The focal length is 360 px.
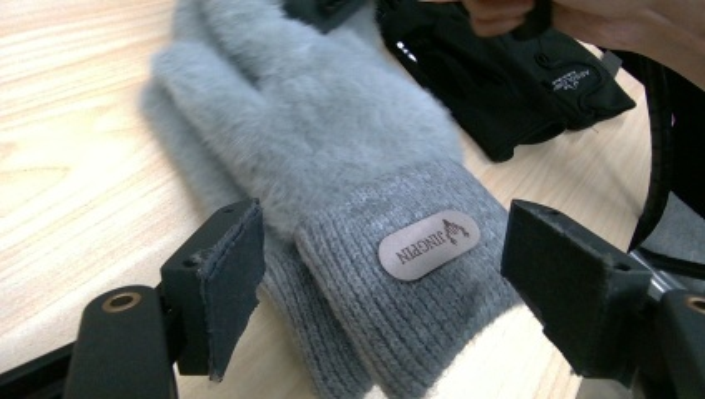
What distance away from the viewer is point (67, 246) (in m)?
0.139

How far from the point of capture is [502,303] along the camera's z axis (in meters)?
0.125

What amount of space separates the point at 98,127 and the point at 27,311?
0.083m

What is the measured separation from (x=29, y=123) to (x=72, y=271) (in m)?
0.073

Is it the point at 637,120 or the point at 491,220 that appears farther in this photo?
the point at 637,120

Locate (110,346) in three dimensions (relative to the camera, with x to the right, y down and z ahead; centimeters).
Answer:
(-3.4, 2.1, 5.0)

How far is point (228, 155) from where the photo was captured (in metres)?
0.151

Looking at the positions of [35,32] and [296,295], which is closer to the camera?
[296,295]

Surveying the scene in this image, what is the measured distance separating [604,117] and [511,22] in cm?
15.4

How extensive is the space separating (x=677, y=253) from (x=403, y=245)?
5.167 feet

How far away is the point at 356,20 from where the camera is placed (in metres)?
0.183

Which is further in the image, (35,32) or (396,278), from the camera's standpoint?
(35,32)

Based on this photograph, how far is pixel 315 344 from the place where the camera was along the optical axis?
127mm

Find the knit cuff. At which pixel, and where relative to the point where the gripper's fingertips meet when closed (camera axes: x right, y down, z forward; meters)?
(399, 281), offset (0.006, 0.020, 0.007)

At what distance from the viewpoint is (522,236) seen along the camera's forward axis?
92 mm

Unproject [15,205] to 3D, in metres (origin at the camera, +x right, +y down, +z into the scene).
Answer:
(-0.132, 0.002, 0.140)

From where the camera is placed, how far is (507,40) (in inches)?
11.97

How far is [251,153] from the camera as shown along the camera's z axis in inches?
5.76
